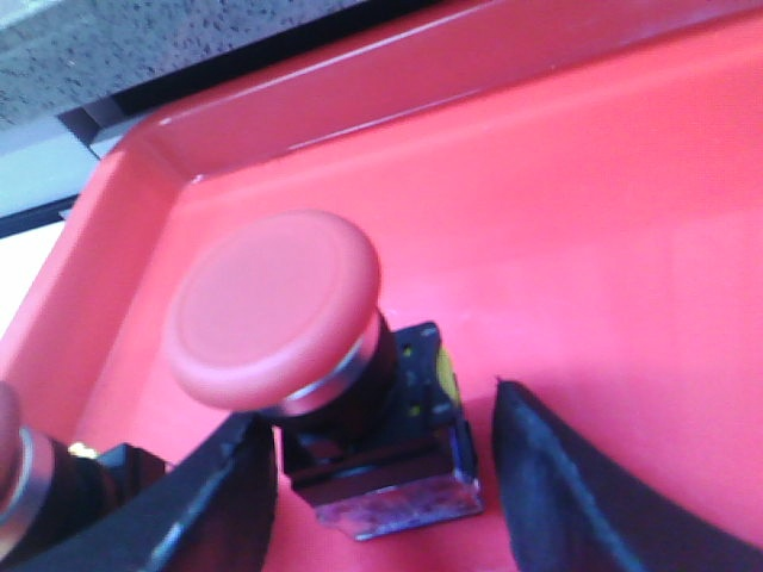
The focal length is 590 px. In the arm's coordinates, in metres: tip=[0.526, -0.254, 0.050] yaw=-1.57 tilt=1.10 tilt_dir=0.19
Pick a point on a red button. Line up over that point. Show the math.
Red button: at (271, 309)
Going straight down, the gripper lands at: (392, 433)
Gap right in the image ~ -0.005 m
Gap up in the image ~ 0.003 m
Image right, in the arm's axes = (cos(yaw), sin(yaw)) = (cos(-1.57), sin(-1.57)) = (0.001, -1.000)
Image up, in the arm's axes = (-sin(yaw), cos(yaw)) = (1.000, 0.001)
Move = gap right * image right + gap up * image up = -0.005 * (0.001, -1.000) + 0.003 * (1.000, 0.001) = (0.003, 0.005) m
Target = tip + move = (0.526, -0.254) + (0.003, 0.005) = (0.529, -0.249) m
Length of the move = sqrt(0.003**2 + 0.005**2) = 0.006 m
Lined up before moving (within 0.02 m)? 0.006 < 0.02, so yes
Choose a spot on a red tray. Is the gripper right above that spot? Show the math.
Red tray: at (568, 217)
Going straight down, the gripper lands at: (392, 433)
Gap right in the image ~ 0.045 m
Gap up in the image ~ 0.079 m
Image right, in the arm's axes = (cos(yaw), sin(yaw)) = (cos(-1.57), sin(-1.57)) = (0.001, -1.000)
Image up, in the arm's axes = (-sin(yaw), cos(yaw)) = (1.000, 0.001)
Move = gap right * image right + gap up * image up = 0.045 * (0.001, -1.000) + 0.079 * (1.000, 0.001) = (0.079, -0.045) m
Target = tip + move = (0.526, -0.254) + (0.079, -0.045) = (0.605, -0.299) m
Length of the move = sqrt(0.079**2 + (-0.045)**2) = 0.091 m
Lined up (within 0.02 m)? 0.091 >= 0.02, so no
